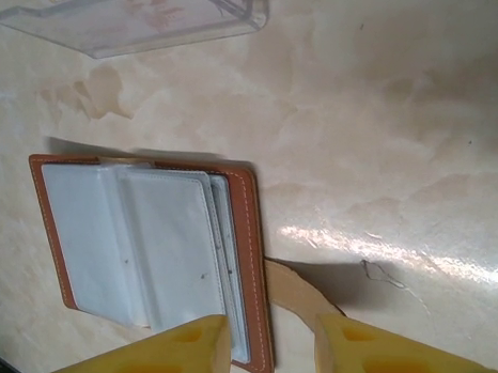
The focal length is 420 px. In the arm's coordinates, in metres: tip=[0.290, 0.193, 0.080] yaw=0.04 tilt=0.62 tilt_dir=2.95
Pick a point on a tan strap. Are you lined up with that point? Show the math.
Tan strap: pixel (290, 291)
Going straight down, the gripper lands at: (385, 223)
Gap right in the image ≈ -0.038 m
Gap up in the image ≈ -0.041 m
Image right, in the arm's axes = (cos(yaw), sin(yaw)) = (cos(0.04), sin(0.04)) = (0.999, 0.040)
Image up, in the arm's axes = (-sin(yaw), cos(yaw)) = (-0.040, 0.999)
Move = gap right × image right + gap up × image up = -0.038 × (0.999, 0.040) + (-0.041) × (-0.040, 0.999) = (-0.036, -0.042) m
Goal = tip + move = (0.290, 0.193) + (-0.036, -0.042) = (0.254, 0.151) m
Distance to move = √((-0.036)² + (-0.042)²) = 0.055 m
Lined up (within 0.02 m)? 0.055 ≥ 0.02, so no
